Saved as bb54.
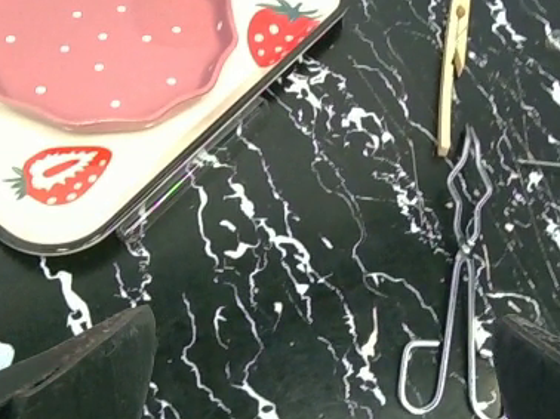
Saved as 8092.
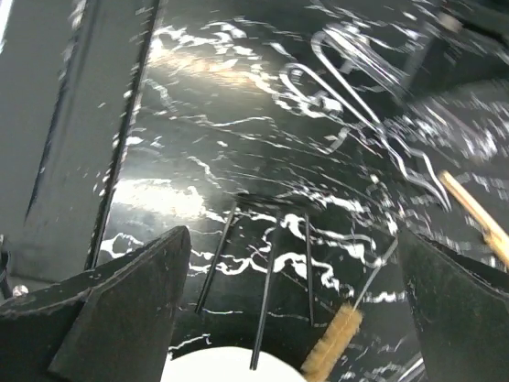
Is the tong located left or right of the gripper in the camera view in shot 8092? Right.
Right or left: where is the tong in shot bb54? Right.
